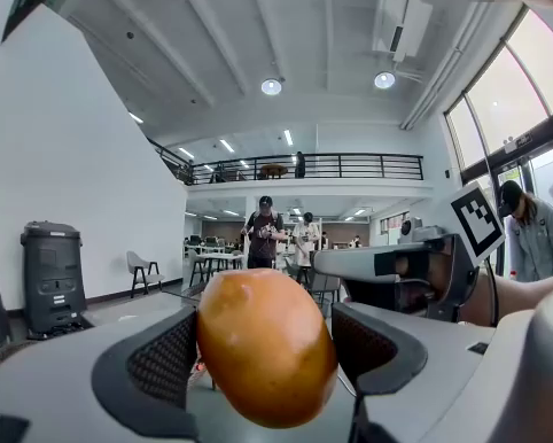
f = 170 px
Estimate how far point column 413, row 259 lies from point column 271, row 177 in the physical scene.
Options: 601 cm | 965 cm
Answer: 601 cm
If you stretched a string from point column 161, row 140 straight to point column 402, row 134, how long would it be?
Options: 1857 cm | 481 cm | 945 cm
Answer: 945 cm
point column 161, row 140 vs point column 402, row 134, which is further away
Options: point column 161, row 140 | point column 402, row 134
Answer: point column 161, row 140
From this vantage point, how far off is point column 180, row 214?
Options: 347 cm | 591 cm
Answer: 347 cm
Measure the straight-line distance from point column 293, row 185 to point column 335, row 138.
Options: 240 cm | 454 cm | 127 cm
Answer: 240 cm
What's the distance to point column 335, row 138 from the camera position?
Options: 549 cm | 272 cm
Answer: 549 cm
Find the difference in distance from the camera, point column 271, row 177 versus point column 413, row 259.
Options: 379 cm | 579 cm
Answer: 579 cm
